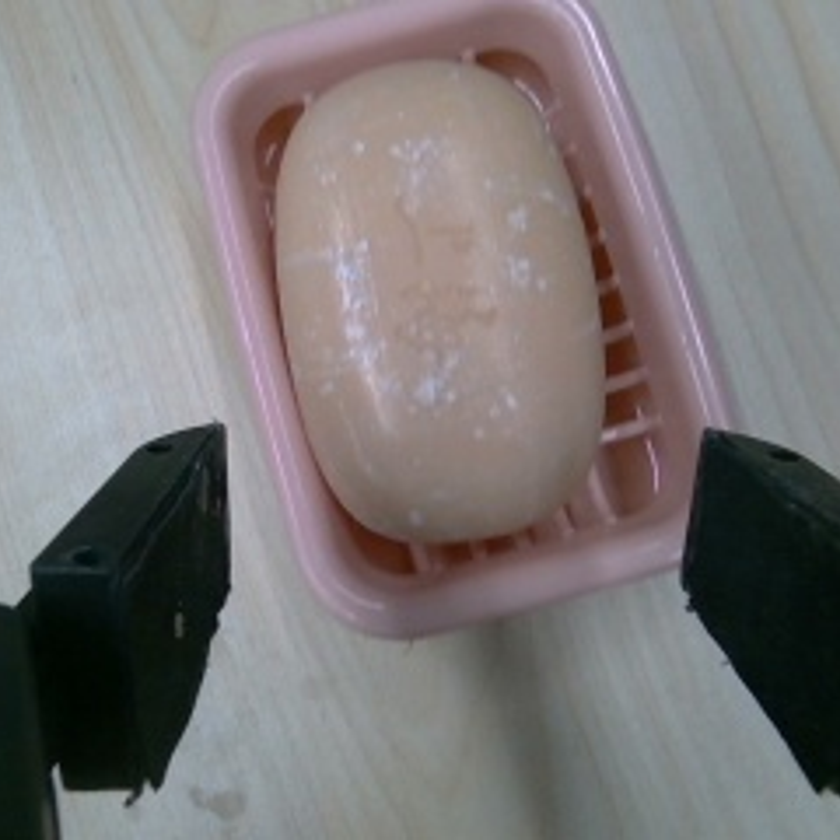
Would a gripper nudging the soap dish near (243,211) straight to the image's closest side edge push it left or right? left
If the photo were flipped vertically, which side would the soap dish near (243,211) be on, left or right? left
